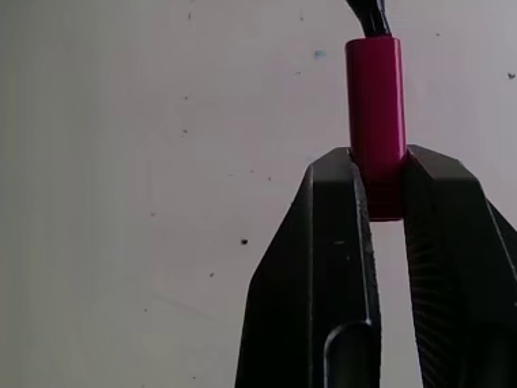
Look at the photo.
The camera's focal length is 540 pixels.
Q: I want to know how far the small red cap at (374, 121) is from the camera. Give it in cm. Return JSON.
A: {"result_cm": 9.8}
